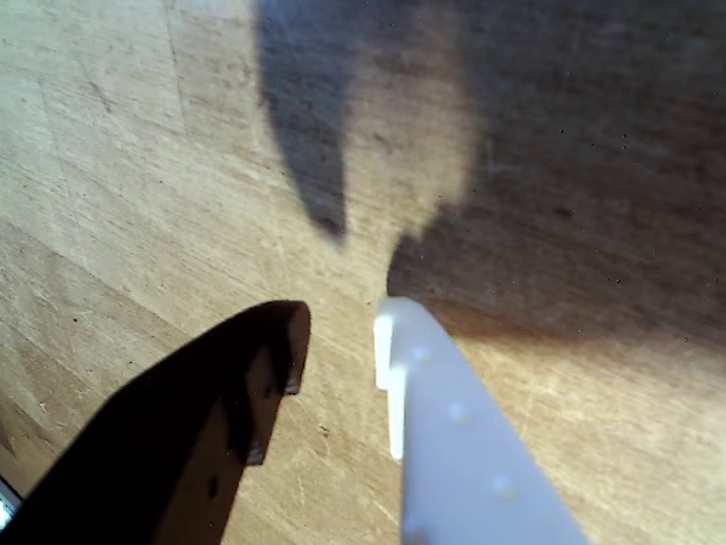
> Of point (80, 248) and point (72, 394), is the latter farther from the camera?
yes
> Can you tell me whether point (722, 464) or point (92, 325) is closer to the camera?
point (722, 464)
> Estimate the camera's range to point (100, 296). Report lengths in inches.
approx. 8.1 in
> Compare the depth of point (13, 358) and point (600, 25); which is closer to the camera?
point (600, 25)
